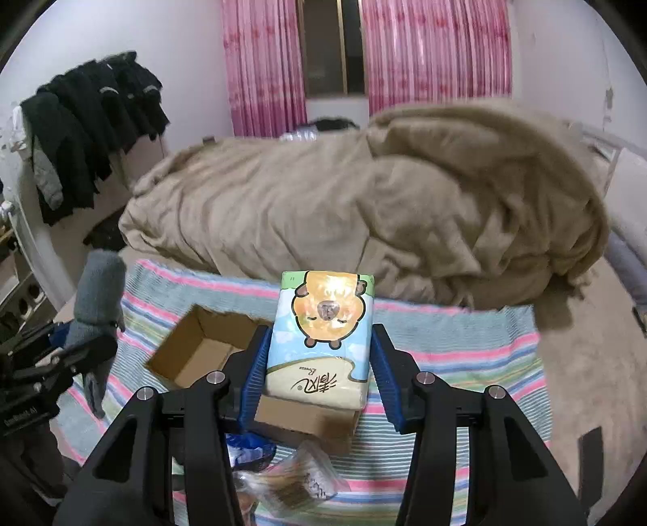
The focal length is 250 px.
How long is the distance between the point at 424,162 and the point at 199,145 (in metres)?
0.72

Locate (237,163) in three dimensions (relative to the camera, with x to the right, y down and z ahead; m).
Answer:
(-0.231, -0.287, 0.640)

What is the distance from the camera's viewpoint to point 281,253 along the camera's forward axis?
423mm

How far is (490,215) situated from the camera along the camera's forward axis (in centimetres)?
29.9

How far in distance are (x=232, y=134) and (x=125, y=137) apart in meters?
1.81

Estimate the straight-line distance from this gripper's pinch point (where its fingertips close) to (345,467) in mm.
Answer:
192

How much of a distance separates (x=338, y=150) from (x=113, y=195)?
1.76 meters

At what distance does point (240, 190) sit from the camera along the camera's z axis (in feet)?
1.81

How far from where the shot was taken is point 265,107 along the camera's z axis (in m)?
2.34

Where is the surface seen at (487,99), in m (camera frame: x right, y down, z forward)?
(0.239, -0.236, 0.235)

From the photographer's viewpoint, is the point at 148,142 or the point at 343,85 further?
the point at 343,85

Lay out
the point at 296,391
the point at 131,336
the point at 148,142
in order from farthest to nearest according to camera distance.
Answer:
1. the point at 148,142
2. the point at 131,336
3. the point at 296,391

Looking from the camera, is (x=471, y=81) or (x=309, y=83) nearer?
(x=471, y=81)

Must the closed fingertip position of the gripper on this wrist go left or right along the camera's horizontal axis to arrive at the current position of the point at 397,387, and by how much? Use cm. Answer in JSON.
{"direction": "right", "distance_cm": 2.6}

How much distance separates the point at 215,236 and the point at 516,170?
0.55 meters

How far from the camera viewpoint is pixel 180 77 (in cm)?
161.4

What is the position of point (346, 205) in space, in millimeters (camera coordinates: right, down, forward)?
(41, -89, 367)

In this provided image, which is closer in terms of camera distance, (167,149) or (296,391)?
(296,391)

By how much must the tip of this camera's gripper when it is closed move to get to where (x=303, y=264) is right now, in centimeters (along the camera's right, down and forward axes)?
(-2.6, -3.7, 27.6)

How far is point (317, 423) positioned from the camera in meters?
0.24

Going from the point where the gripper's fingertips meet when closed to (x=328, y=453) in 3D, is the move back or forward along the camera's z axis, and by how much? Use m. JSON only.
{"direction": "forward", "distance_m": 0.072}

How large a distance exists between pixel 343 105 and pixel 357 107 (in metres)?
0.15

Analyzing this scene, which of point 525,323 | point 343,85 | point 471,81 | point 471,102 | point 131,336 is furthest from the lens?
point 343,85

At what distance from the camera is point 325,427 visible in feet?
0.77

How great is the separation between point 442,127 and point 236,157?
1.895ft

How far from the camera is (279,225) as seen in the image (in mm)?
422

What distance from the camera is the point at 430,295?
0.38 meters
